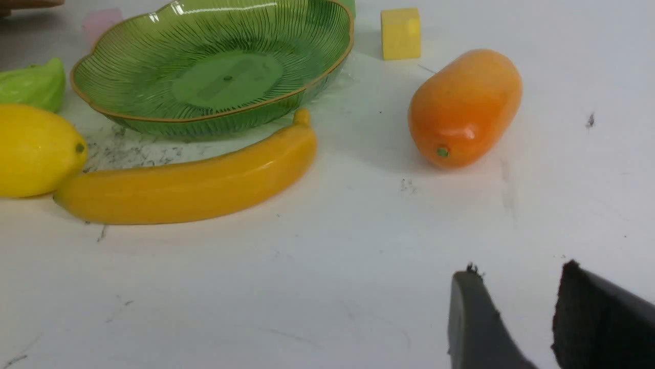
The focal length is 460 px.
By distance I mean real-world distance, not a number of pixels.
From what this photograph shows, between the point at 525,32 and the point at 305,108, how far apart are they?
0.772ft

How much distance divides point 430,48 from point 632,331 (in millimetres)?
404

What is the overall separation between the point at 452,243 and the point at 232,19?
35.6 centimetres

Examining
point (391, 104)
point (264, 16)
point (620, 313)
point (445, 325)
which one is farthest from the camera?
point (264, 16)

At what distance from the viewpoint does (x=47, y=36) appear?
567mm

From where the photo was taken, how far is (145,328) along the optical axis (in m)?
0.256

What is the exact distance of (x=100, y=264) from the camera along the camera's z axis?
293mm

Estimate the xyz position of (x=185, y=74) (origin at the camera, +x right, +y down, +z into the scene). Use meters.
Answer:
(-0.150, -0.117, 0.459)

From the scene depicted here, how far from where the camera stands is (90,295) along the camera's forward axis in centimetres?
27.5

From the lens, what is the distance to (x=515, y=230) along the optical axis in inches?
10.99

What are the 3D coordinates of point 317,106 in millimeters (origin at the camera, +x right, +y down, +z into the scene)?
(-18, -75, 400)

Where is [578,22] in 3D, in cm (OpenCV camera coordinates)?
(23.8, -16.8, 46.0)

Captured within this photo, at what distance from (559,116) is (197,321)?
294mm

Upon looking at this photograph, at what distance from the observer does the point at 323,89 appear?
384 millimetres

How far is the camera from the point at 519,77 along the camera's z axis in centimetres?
33.5

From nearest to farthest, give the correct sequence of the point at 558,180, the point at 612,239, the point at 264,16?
1. the point at 612,239
2. the point at 558,180
3. the point at 264,16

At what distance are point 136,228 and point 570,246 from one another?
0.271m

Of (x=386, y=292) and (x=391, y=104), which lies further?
(x=391, y=104)

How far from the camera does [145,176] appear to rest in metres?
0.301

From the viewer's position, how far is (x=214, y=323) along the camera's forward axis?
0.833 ft

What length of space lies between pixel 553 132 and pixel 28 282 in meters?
0.366

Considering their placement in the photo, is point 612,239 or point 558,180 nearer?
point 612,239

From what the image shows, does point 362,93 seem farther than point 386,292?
Yes
